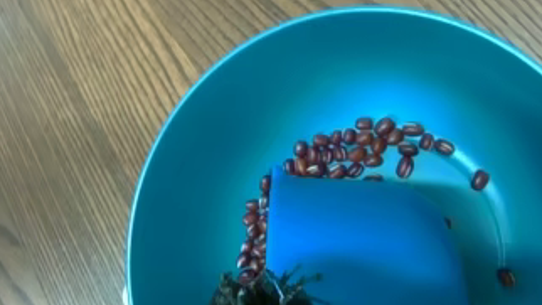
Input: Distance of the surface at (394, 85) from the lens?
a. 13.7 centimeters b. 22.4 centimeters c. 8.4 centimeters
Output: b. 22.4 centimeters
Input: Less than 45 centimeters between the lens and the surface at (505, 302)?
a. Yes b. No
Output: a. Yes
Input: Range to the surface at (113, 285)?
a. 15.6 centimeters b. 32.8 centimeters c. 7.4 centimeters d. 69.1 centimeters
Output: b. 32.8 centimeters
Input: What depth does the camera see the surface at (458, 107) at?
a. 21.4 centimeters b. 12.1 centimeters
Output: a. 21.4 centimeters
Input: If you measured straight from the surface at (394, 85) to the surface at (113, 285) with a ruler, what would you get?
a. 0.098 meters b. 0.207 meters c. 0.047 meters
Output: b. 0.207 meters
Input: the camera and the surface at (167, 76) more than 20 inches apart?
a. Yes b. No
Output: b. No
